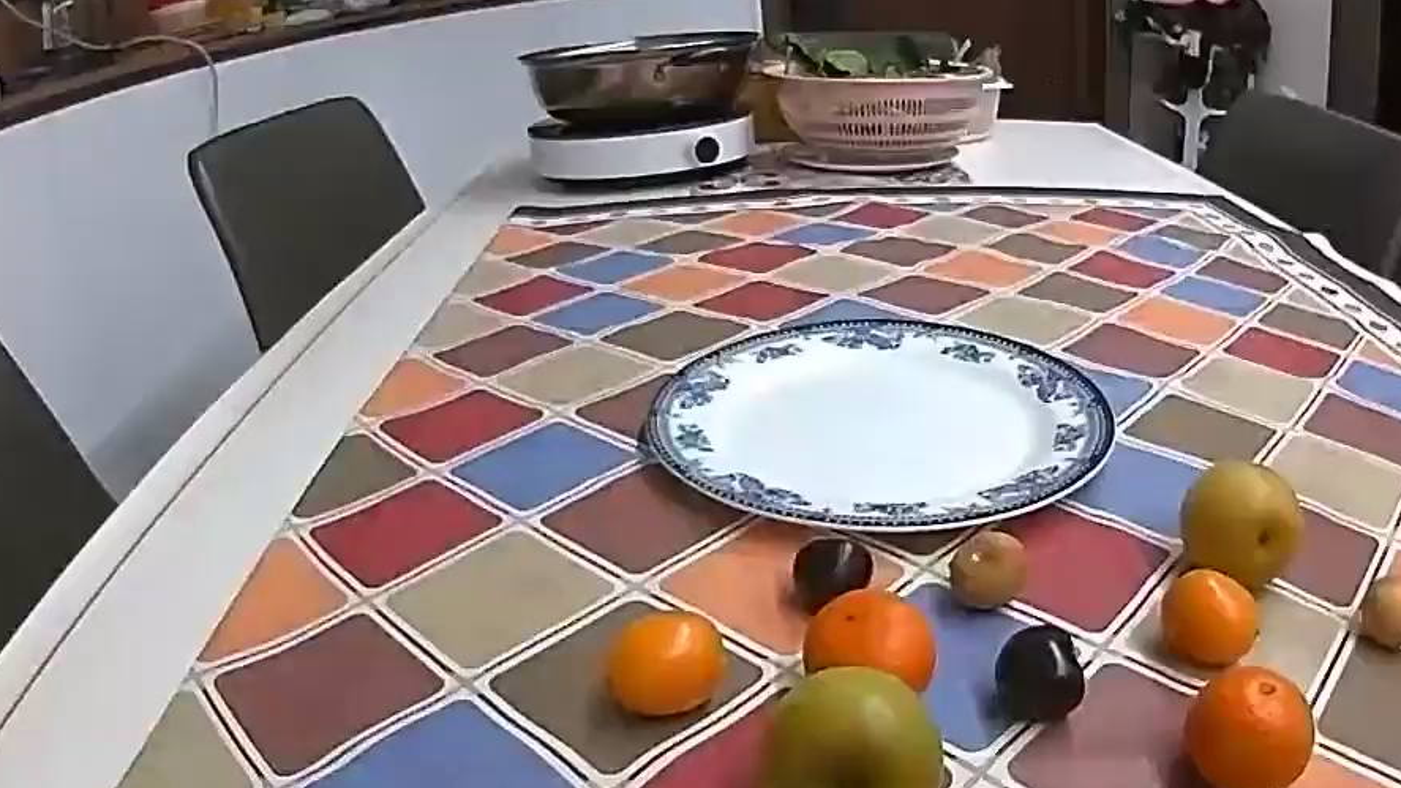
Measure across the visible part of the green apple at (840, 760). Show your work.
True size: about 4.5 cm
Edge pixels: (763, 760), (943, 760)
Apparent size = 943 - 763 = 180 px
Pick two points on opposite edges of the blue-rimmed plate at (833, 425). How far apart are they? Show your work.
True size: about 21.5 cm
Edge pixels: (646, 424), (1112, 424)
Apparent size = 1112 - 646 = 466 px
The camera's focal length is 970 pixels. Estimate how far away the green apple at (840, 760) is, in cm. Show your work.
Distance from the camera = focal length * true size / apparent size = 970 * 4.5 / 180 = 24.2 cm
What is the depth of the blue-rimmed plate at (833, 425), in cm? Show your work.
Distance from the camera = focal length * true size / apparent size = 970 * 21.5 / 466 = 44.8 cm
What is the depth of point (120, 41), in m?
1.358
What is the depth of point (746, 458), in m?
0.424
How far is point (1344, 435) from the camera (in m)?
0.428
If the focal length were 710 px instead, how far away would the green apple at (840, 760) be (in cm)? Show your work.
Distance from the camera = focal length * true size / apparent size = 710 * 4.5 / 180 = 17.8 cm
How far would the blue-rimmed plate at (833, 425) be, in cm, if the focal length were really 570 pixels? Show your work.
Distance from the camera = focal length * true size / apparent size = 570 * 21.5 / 466 = 26.3 cm
